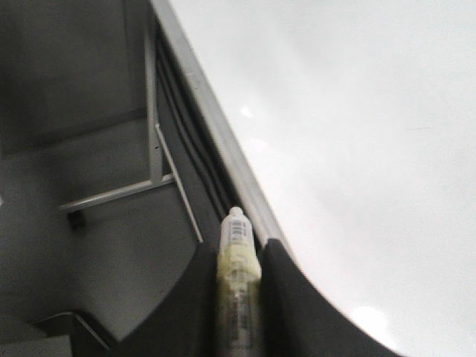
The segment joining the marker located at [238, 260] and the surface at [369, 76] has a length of 9.6 inches.
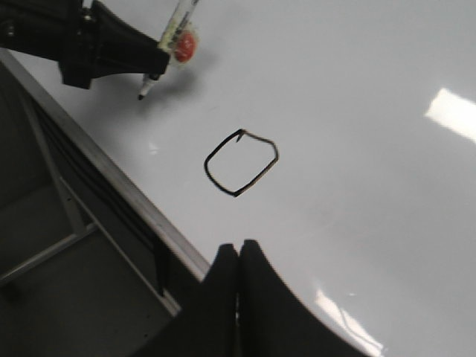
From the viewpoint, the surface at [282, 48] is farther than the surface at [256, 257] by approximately 11.0 inches.
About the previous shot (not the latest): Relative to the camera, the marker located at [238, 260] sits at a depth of 4.0 inches.
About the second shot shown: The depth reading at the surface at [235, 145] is 15.1 inches.
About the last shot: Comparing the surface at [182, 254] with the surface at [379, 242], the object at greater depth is the surface at [182, 254].
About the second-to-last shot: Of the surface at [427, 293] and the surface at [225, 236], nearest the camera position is the surface at [225, 236].
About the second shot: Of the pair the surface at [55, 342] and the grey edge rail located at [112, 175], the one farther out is the surface at [55, 342].
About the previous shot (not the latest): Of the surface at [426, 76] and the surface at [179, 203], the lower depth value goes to the surface at [426, 76].
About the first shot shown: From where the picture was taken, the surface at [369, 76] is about 11.7 inches away.
